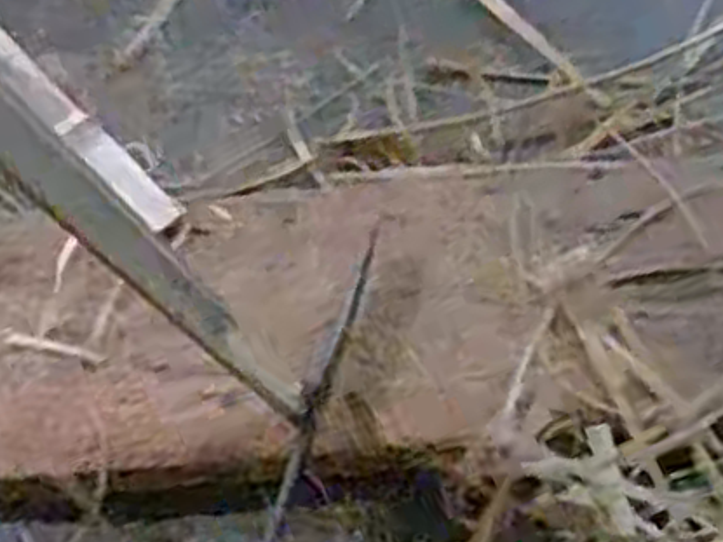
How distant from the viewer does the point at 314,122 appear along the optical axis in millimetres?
597

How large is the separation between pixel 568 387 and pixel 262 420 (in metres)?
0.125

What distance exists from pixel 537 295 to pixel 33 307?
0.691ft

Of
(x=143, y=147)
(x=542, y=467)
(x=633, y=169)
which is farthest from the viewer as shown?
(x=143, y=147)

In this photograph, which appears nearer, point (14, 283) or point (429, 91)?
point (14, 283)

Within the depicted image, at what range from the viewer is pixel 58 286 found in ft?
1.662

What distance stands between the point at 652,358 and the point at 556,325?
0.041m

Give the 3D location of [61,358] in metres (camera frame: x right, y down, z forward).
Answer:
(-0.124, 0.036, 0.500)

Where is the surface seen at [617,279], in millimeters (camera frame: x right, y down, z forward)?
(108, 4, 507)

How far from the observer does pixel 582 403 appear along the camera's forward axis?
0.481 metres

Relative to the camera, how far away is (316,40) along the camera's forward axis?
0.613 meters

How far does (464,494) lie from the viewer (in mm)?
482

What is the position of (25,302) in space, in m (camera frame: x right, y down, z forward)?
(-0.141, 0.013, 0.506)

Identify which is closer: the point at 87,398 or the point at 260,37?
the point at 87,398

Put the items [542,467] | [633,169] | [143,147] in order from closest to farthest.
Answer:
1. [542,467]
2. [633,169]
3. [143,147]

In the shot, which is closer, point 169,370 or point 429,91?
point 169,370

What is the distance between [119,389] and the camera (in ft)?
1.619

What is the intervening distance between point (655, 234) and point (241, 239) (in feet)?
0.578

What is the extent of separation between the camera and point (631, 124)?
588 millimetres

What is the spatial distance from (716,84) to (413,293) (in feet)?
0.678

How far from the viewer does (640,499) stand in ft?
1.548

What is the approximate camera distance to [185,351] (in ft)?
1.639

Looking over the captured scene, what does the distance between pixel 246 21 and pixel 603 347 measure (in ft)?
0.844
